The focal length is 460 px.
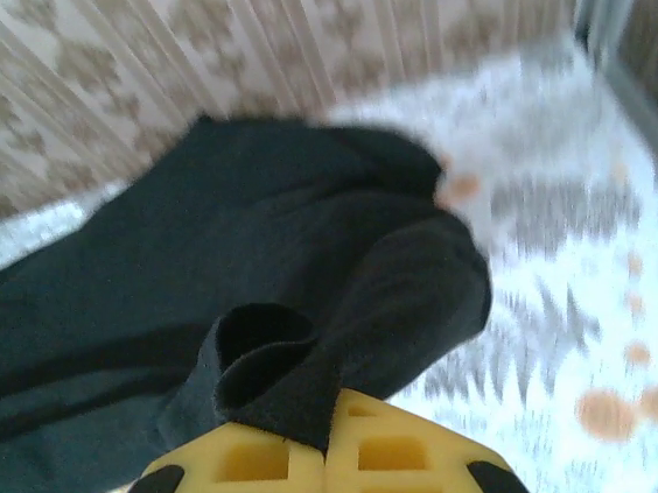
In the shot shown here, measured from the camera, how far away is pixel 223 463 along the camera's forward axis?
66 millimetres

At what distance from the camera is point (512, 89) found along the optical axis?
0.515 meters

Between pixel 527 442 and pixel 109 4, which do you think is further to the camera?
pixel 109 4

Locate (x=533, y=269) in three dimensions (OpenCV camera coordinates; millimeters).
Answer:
(188, 21, 422)

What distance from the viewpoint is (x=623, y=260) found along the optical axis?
404mm

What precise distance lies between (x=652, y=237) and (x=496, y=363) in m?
0.180

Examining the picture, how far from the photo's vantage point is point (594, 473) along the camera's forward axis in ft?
1.130

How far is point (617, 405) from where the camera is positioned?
35.9 centimetres

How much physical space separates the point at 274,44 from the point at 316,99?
9.9 centimetres

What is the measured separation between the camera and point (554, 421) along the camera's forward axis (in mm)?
366

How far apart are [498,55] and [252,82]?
299 mm

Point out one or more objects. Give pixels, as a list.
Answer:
- t-shirt (235,251)

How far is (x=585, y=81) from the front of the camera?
0.495m

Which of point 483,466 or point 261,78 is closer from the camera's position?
point 483,466

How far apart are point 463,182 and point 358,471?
1.481 ft

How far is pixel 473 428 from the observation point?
14.90 inches

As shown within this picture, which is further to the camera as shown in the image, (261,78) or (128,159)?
(128,159)

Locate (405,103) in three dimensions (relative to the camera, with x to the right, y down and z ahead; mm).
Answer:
(92, -174, 549)
